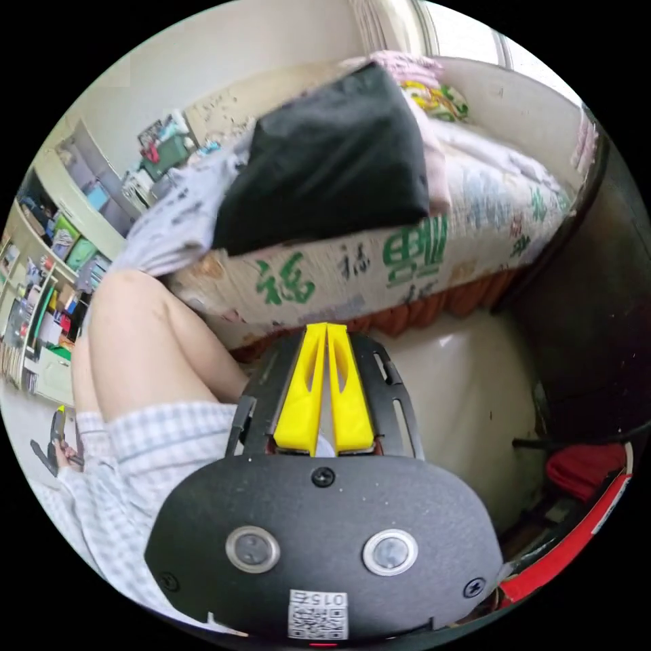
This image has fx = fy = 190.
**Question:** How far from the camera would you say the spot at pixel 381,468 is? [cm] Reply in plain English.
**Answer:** The camera sees the spot at pixel 381,468 at a depth of 4.5cm.

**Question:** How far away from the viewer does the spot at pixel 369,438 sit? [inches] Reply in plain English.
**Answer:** In camera coordinates, the spot at pixel 369,438 has a depth of 2.3in.

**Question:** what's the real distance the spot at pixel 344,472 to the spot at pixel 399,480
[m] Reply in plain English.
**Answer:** The spot at pixel 344,472 and the spot at pixel 399,480 sit about 0.016m from each other.

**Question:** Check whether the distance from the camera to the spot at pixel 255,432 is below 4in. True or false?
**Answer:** True

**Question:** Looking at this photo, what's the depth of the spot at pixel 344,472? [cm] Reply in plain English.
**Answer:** Along the camera's viewing axis, the spot at pixel 344,472 is 4.5cm out.

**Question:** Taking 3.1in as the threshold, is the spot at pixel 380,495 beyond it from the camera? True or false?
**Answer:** False

